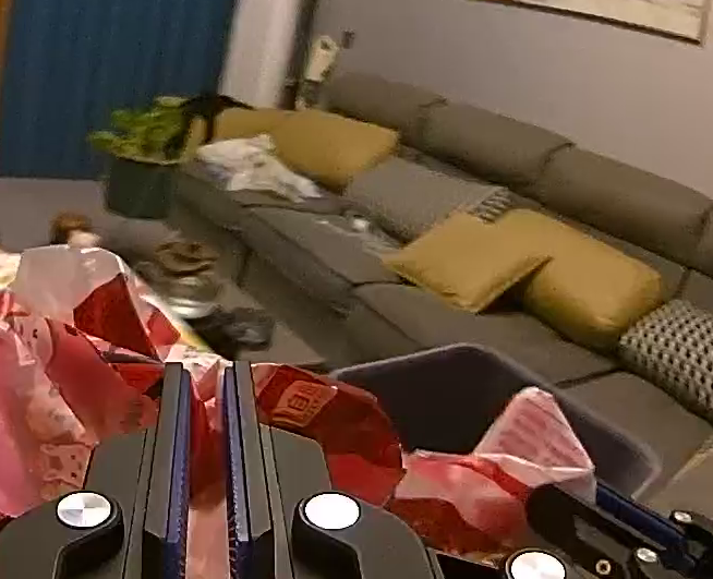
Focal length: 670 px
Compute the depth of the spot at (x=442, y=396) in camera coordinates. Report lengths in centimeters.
60.9 cm.
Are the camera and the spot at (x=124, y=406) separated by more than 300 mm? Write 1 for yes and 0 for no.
0
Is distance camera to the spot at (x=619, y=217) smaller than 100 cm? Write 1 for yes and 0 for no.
0
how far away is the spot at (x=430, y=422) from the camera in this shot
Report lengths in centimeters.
60.8 cm.
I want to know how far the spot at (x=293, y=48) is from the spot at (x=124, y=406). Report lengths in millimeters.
3724 mm.
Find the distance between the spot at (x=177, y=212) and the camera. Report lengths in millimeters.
2748 mm.
